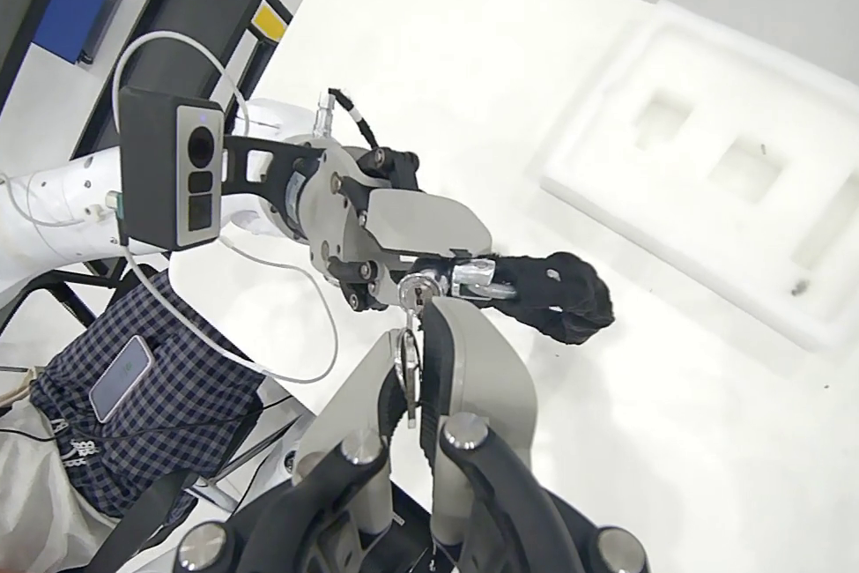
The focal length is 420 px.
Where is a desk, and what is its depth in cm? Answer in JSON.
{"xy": [757, 517], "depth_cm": 38.4}
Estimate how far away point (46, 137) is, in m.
1.810
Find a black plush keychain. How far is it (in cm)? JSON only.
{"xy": [563, 297], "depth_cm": 19.3}
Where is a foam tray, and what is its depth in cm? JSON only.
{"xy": [579, 186], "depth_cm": 41.5}
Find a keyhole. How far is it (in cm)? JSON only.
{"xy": [413, 289], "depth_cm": 19.5}
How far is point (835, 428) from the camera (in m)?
0.366
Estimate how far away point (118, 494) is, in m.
0.685
